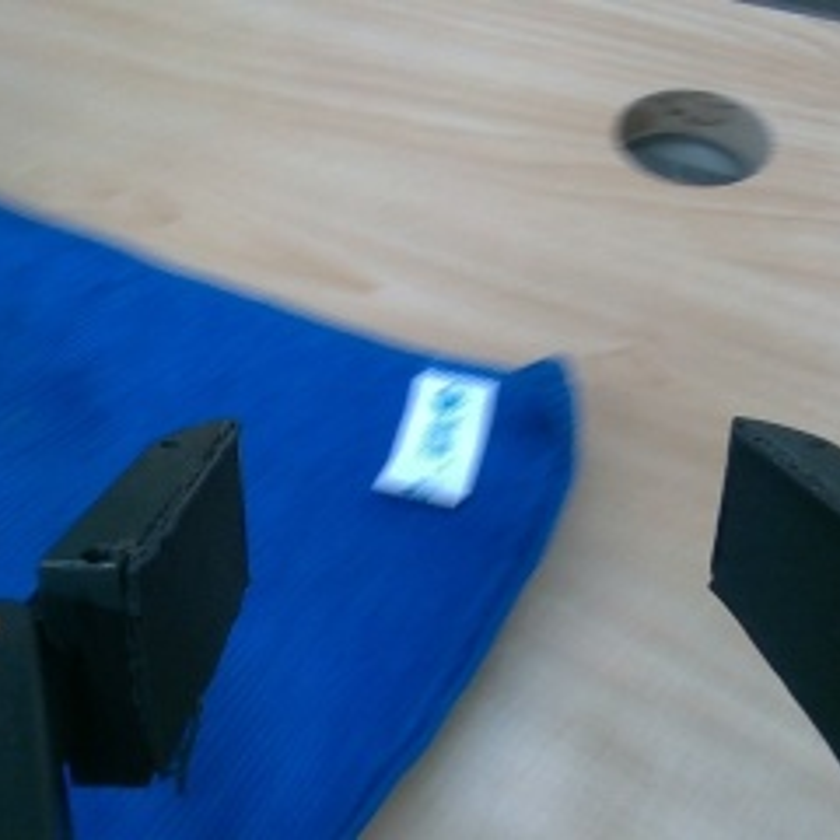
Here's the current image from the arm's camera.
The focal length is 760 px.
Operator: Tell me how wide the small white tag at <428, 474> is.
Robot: about 2 centimetres
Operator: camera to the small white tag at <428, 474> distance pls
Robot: about 18 centimetres
